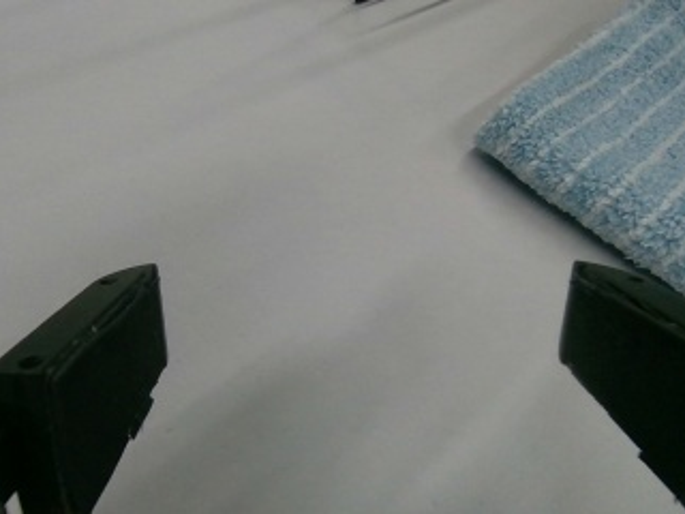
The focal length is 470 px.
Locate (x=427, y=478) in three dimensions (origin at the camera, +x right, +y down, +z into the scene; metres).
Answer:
(0.022, 0.060, 0.126)

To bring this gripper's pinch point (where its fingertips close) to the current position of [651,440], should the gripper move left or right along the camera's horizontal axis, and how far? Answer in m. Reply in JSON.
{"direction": "right", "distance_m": 0.046}

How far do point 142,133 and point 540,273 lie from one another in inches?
6.44

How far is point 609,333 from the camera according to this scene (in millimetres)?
81

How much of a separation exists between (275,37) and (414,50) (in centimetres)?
7.2

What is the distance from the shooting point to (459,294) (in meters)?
0.160

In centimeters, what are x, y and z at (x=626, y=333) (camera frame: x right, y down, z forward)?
(4.5, 1.2, 7.7)

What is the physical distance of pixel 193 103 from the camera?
20.0 centimetres

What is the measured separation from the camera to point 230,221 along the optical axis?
0.544 ft

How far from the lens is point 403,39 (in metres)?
0.247

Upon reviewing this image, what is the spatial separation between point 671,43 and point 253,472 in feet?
0.823

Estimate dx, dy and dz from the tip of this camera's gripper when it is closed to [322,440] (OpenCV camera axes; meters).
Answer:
(-0.009, 0.043, 0.014)

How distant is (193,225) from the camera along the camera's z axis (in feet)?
0.535

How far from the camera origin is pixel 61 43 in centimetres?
21.4

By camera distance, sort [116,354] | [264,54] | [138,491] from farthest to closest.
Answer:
[264,54], [138,491], [116,354]

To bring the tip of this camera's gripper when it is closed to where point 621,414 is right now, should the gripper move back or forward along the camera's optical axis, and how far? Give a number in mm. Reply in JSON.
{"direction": "back", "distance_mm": 32}

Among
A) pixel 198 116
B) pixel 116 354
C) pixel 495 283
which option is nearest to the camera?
pixel 116 354

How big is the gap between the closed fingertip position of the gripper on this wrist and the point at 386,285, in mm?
46

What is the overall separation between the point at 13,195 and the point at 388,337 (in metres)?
0.143

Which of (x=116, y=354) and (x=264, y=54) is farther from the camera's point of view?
(x=264, y=54)

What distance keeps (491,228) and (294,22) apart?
15.4cm

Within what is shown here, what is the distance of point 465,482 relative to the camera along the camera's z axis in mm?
126

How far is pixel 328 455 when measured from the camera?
0.413 feet

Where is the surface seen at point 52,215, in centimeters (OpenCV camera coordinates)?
(-10.3, -1.5, 15.8)

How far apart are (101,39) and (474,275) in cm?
20.5

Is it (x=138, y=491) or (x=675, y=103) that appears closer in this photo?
(x=138, y=491)
